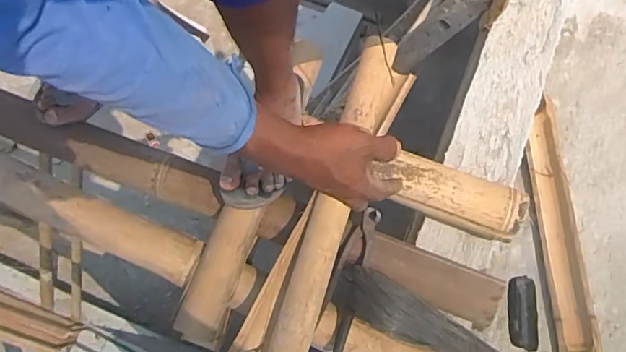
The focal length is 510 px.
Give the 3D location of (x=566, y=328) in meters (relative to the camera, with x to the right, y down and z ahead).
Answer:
(0.428, 0.258, 0.860)

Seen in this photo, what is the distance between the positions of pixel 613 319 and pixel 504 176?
1.012 ft

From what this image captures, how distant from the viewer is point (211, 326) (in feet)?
2.402

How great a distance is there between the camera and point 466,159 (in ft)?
3.022

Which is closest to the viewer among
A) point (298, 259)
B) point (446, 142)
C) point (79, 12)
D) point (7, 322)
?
point (79, 12)

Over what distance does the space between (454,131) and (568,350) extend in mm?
415

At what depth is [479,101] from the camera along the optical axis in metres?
0.948

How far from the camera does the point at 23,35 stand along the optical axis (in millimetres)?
278

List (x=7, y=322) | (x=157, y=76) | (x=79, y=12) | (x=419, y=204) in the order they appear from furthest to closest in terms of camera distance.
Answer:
(x=7, y=322)
(x=419, y=204)
(x=157, y=76)
(x=79, y=12)

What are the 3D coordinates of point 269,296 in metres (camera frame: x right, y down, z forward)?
(-0.063, 0.176, 0.744)

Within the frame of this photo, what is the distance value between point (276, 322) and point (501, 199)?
398mm

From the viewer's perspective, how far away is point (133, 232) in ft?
2.628

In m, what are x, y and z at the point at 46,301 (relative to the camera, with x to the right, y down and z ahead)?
(-1.220, 0.572, 2.331)

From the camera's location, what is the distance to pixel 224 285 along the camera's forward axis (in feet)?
2.473

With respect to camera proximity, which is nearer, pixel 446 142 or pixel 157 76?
pixel 157 76

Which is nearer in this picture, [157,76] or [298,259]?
[157,76]

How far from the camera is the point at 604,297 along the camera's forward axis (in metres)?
0.895

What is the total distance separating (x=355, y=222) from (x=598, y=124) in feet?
1.867

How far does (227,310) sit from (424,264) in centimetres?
30.6

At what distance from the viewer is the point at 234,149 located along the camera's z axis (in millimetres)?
385

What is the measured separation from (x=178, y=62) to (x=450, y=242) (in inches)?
25.83

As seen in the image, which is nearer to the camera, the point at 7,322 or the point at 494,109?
the point at 494,109

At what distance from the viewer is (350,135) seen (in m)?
0.433
